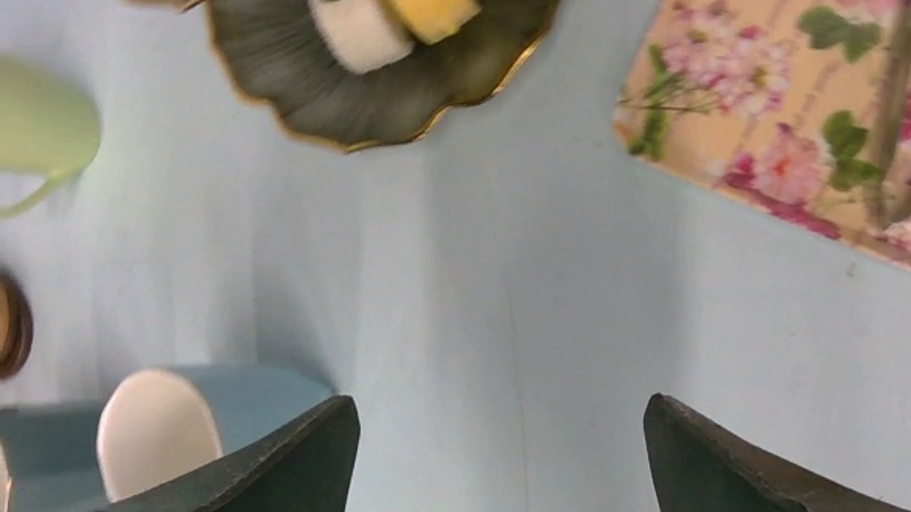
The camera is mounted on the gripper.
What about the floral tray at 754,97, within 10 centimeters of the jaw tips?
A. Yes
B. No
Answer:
B
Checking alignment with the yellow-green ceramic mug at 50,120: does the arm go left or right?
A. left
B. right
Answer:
A
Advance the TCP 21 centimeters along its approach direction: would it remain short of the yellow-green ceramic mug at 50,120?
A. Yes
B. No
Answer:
A
